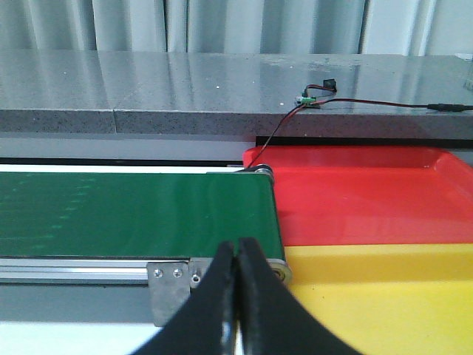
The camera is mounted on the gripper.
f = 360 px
**Question:** For the red tray @ (342, 195) to come early in a sideways sweep across the picture, which side should the sweep start on, right or left? Return JSON.
**Answer:** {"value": "right"}

**Question:** Suppose a robot drags the green conveyor belt @ (87, 214) a little to the left. Relative to the image, is that away from the centre or toward the centre? Return JSON.
**Answer:** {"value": "away from the centre"}

**Question:** To push the red tray @ (342, 195) off the nearer of the photo's left and right edges, which side of it do I poke, left or right? Return JSON.
**Answer:** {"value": "left"}

**Question:** Answer false or true: in the wrist camera view, the gripper is to the left of the green conveyor belt @ (87, 214). Return JSON.
**Answer:** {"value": "false"}

**Question:** After a pan to centre the yellow tray @ (397, 299) that stops halfway, on which side of centre does the yellow tray @ (397, 299) remain, right or left? Return JSON.
**Answer:** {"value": "right"}

